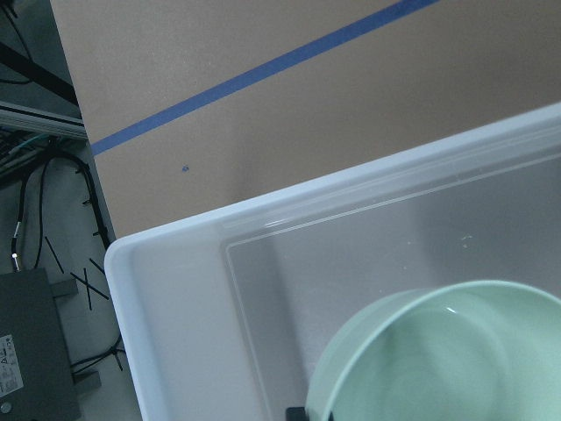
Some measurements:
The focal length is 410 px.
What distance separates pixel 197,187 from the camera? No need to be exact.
30cm
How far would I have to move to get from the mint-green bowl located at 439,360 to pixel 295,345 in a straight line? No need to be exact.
10cm
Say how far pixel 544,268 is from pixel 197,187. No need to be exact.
23cm
